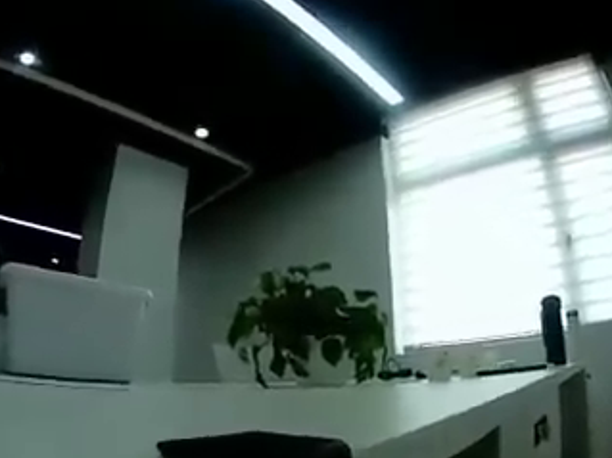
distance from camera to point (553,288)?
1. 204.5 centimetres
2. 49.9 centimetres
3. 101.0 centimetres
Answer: 1
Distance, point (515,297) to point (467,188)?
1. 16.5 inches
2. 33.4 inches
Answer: 2
